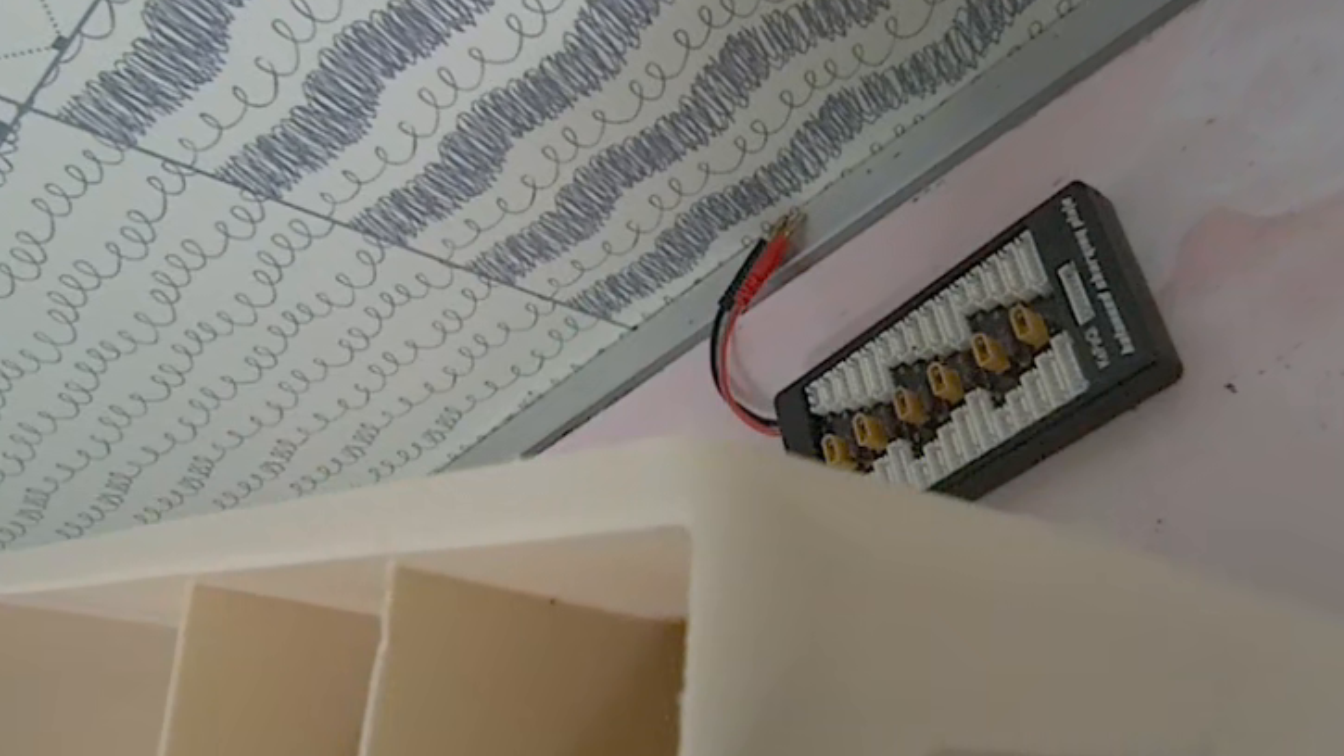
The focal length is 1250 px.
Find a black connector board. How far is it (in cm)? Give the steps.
Pixel: (1031, 343)
Edges: (923, 291), (1043, 459)
Apparent size = √((1043 - 923)² + (459 - 291)²) = 206 px
Actual size ≈ 7.0 cm
Depth = focal length · actual size / apparent size = 1250 · 7.0 / 206 = 42.5 cm
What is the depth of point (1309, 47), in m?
0.38
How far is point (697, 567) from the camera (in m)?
0.09
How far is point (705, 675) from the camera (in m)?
0.09
